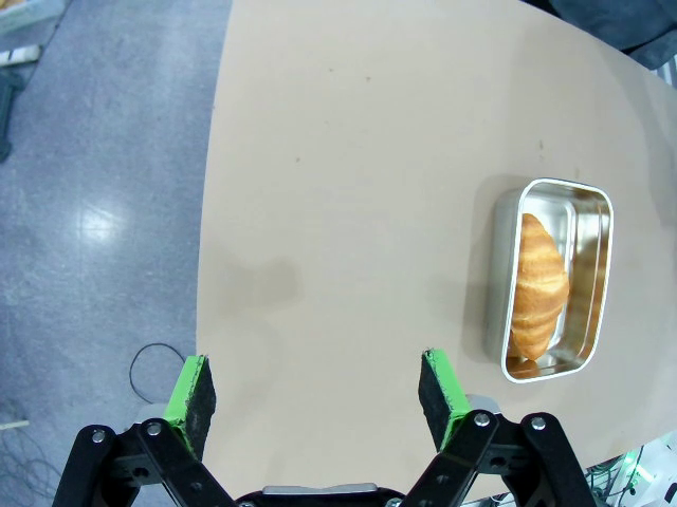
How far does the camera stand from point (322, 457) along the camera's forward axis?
0.361 metres

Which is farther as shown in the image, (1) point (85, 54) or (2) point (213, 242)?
(1) point (85, 54)

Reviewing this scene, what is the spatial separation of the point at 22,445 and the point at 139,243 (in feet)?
3.893

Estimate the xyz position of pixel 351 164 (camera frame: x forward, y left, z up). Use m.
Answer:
(0.324, -0.019, 0.084)

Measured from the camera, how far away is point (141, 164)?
1.119m

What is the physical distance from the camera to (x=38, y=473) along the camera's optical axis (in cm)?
122.0

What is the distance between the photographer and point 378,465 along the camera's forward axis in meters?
0.372

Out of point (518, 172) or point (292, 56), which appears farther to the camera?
point (518, 172)

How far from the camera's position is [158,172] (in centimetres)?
113.1

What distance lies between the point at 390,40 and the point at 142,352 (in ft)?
4.107

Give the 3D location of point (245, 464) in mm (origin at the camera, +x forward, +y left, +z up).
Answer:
(351, 86, -208)

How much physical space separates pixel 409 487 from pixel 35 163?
146.9cm

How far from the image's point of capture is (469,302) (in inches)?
14.08

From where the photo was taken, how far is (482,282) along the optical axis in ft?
1.173

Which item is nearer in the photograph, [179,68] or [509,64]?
[509,64]

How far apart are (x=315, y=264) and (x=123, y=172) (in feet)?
3.506

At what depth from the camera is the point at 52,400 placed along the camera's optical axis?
1184 mm

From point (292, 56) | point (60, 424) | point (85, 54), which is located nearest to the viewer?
point (292, 56)

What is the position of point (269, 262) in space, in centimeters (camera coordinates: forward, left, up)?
(32.6, 5.2, -0.1)

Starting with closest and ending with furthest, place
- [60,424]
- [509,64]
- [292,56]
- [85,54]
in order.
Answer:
[292,56] → [509,64] → [85,54] → [60,424]

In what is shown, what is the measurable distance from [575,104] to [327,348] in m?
0.379

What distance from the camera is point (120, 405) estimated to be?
1.220 metres

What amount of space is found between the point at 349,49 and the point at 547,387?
42.4cm
